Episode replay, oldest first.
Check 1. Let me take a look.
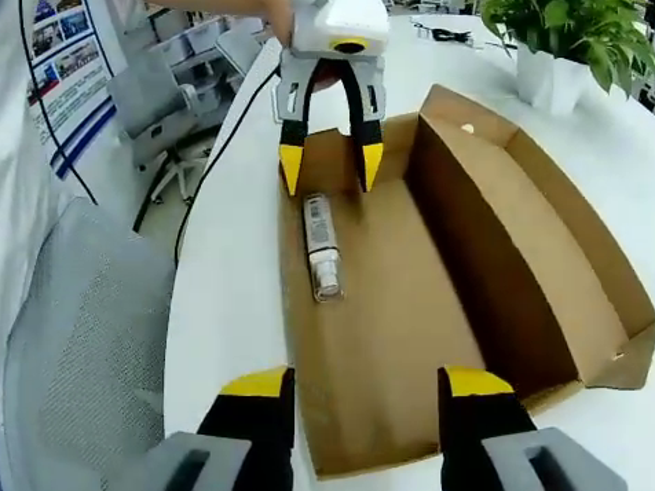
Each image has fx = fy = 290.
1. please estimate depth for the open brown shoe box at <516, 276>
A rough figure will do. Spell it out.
Sixteen centimetres
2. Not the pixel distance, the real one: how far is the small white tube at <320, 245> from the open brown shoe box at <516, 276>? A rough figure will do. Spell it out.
Seventeen centimetres
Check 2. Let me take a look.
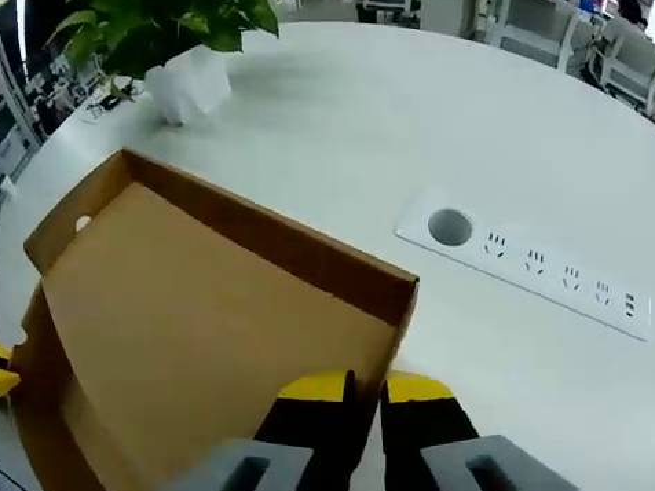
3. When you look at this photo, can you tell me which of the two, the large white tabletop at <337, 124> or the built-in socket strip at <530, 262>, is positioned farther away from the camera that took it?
The large white tabletop
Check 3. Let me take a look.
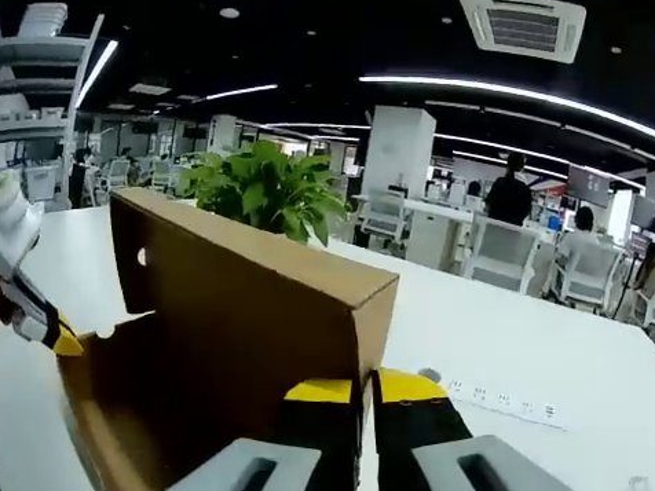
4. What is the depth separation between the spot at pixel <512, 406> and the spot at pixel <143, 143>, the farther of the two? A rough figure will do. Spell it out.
Five hundred six centimetres
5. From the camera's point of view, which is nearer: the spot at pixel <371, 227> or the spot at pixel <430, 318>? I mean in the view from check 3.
The spot at pixel <430, 318>
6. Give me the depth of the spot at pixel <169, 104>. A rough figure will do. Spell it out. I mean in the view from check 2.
Thirty-eight centimetres
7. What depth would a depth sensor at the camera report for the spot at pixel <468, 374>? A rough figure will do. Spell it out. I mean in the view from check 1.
Nine centimetres
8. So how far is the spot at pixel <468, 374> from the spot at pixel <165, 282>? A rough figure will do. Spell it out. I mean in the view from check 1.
Thirty-five centimetres
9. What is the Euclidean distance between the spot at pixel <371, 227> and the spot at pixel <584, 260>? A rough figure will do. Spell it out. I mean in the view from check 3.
Two hundred thirty-two centimetres
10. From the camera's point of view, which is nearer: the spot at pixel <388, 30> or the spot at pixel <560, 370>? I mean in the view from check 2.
The spot at pixel <560, 370>
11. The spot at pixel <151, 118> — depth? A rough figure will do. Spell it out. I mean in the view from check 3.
Five hundred thirty-four centimetres
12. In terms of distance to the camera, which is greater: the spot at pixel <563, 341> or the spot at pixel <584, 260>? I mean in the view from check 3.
The spot at pixel <584, 260>
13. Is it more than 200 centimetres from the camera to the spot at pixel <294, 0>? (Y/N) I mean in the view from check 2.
Y
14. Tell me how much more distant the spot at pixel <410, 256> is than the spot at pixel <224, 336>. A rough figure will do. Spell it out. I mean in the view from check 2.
Nine centimetres
